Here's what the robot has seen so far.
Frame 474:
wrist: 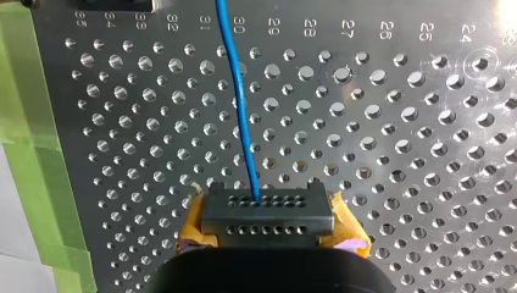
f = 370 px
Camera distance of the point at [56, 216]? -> 303 mm
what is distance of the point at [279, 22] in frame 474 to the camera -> 203 mm
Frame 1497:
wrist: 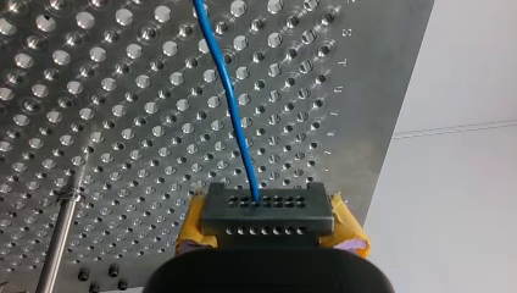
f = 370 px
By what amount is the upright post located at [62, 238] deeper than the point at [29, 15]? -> 76 mm
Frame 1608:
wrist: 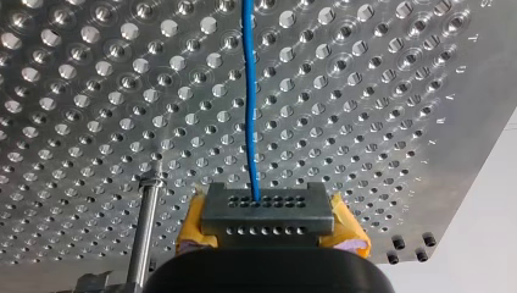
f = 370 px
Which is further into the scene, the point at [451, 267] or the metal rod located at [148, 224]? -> the point at [451, 267]
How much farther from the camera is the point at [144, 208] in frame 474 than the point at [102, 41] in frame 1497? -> 77 mm
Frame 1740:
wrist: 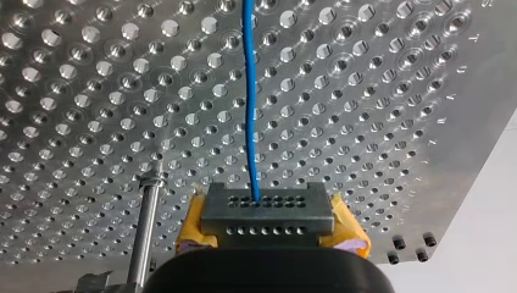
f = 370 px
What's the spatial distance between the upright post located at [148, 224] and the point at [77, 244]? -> 120 mm
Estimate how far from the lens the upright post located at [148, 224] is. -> 250 mm
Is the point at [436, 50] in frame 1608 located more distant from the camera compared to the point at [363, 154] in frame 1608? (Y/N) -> N
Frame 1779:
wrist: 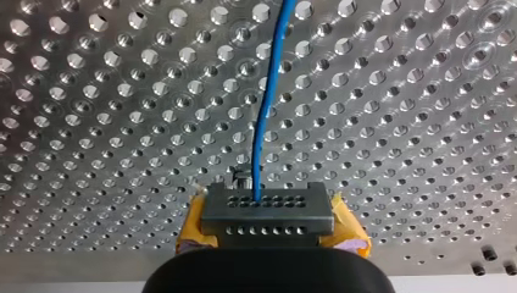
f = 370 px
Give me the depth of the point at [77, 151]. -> 254 mm
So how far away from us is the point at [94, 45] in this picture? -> 193 mm
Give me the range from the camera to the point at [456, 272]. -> 369 mm
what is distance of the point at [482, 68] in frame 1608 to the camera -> 220 mm
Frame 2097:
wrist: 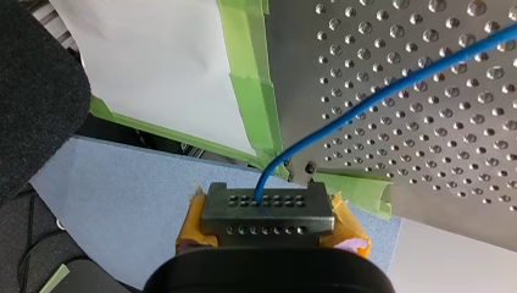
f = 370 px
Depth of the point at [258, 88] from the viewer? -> 343 mm
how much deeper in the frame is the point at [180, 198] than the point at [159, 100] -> 101 mm
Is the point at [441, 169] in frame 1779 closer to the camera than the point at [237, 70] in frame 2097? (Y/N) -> Y
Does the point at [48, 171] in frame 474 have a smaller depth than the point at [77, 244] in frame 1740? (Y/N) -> Y
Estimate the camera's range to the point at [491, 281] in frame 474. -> 248 mm
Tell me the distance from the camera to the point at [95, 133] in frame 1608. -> 237 mm
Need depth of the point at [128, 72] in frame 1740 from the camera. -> 206 mm
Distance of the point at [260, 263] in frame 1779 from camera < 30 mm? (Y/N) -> N
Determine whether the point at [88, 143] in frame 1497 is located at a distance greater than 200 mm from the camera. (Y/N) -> Y
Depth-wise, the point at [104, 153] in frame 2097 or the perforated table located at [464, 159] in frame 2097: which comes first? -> the perforated table located at [464, 159] in frame 2097
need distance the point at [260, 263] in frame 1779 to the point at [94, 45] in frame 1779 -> 165 mm
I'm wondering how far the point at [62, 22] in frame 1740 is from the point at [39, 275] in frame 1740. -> 282 mm
